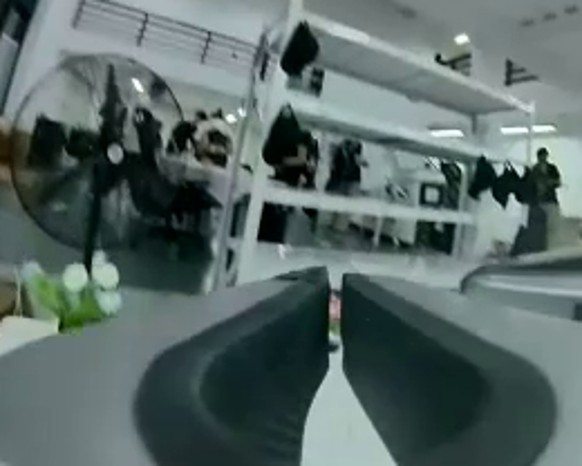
Guess how far the spot at (x=348, y=63) is from the lens. Answer in a sentence.
Answer:
Seen from the camera, the spot at (x=348, y=63) lies at a depth of 1.88 m.
How far does the camera sit from the spot at (x=193, y=240)? Answer in a sentence.
Answer:
The z-distance from the camera to the spot at (x=193, y=240) is 3.05 m.
Now determine: the spot at (x=218, y=52) or the spot at (x=209, y=258), which is farther from the camera? Answer in a sentence.
Answer:
Of the spot at (x=218, y=52) and the spot at (x=209, y=258), the one with the larger depth is the spot at (x=218, y=52).
2.5 m: is the spot at (x=390, y=227) farther than that from the camera?
Answer:
yes
Estimate the distance that separates the spot at (x=218, y=52) and the spot at (x=348, y=63). Answer in a sentence.
Answer:
The spot at (x=218, y=52) and the spot at (x=348, y=63) are 5.79 m apart.
Check whether the distance from the camera to the spot at (x=433, y=198) exceeds 1 m.
Answer:
yes
Say the depth of the spot at (x=227, y=207). Answer in a sentence.
Answer:
The spot at (x=227, y=207) appears at a camera distance of 2.01 m.
